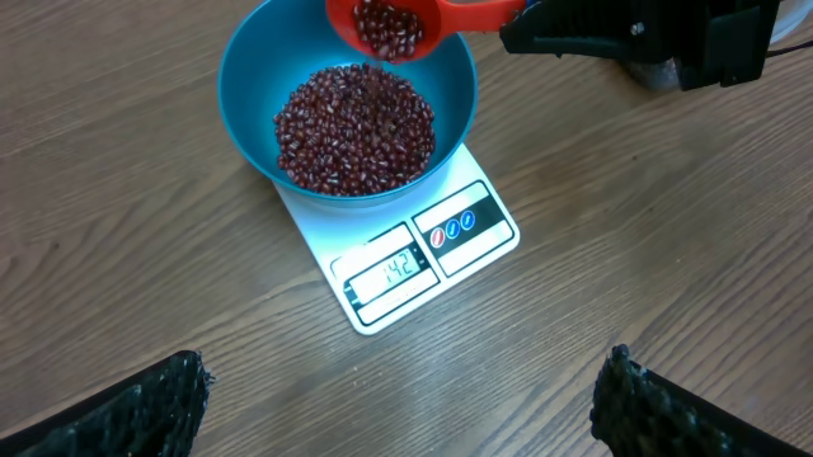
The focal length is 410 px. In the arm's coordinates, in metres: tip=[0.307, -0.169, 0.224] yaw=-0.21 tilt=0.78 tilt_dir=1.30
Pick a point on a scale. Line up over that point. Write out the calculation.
Scale: at (419, 259)
Where the gripper would land: (386, 368)
Gap right in the picture ≈ 0.024 m
Gap up in the picture ≈ 0.081 m
Picture right, in the arm's axes = (cos(yaw), sin(yaw)) = (cos(-0.21), sin(-0.21)) = (0.978, -0.208)
Picture up, in the arm's axes = (-sin(yaw), cos(yaw)) = (0.208, 0.978)
Move = gap right × picture right + gap up × picture up = 0.024 × (0.978, -0.208) + 0.081 × (0.208, 0.978) = (0.040, 0.074) m
New position = tip + move = (0.307, -0.169) + (0.040, 0.074) = (0.347, -0.095) m
Length of the move = √(0.040² + 0.074²) = 0.084 m
Lined up before moving (within 0.02 m)? 0.084 ≥ 0.02, so no
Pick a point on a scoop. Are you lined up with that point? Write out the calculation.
Scoop: at (386, 26)
Where the gripper would land: (386, 368)
Gap right in the picture ≈ -0.007 m
Gap up in the picture ≈ 0.177 m
Picture right, in the arm's axes = (cos(yaw), sin(yaw)) = (cos(-0.21), sin(-0.21)) = (0.978, -0.208)
Picture up, in the arm's axes = (-sin(yaw), cos(yaw)) = (0.208, 0.978)
Move = gap right × picture right + gap up × picture up = -0.007 × (0.978, -0.208) + 0.177 × (0.208, 0.978) = (0.030, 0.175) m
New position = tip + move = (0.307, -0.169) + (0.030, 0.175) = (0.337, 0.006) m
Length of the move = √(0.030² + 0.175²) = 0.178 m
Lined up (within 0.02 m)? 0.178 ≥ 0.02, so no
